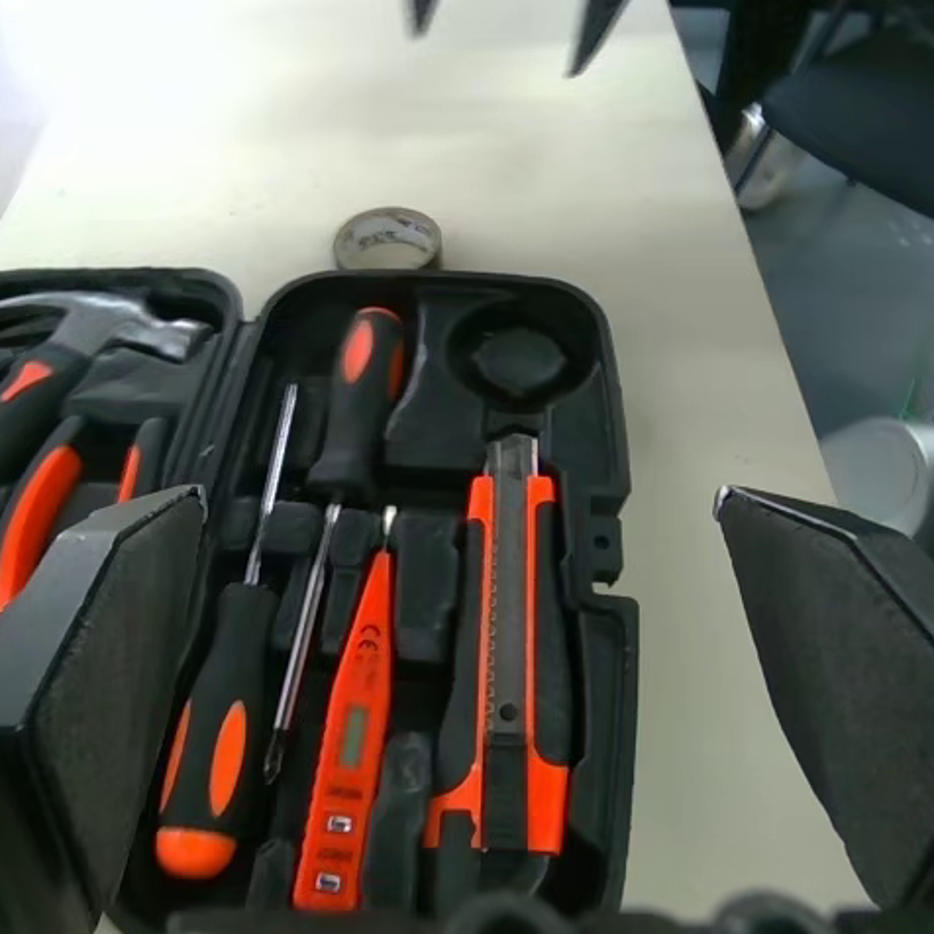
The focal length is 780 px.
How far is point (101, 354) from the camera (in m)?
0.314
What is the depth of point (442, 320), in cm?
31.1
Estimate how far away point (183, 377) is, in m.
0.300
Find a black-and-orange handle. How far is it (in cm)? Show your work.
Position in the image: (212, 783)
Opposite edges: (202, 877), (238, 583)
Size in pixels = √((238 - 202)² + (877 - 583)²) = 296 px
Actual size ≈ 8.4 cm
Distance = focal length × actual size / size in pixels = 780 × 8.4 / 296 = 22.1 cm
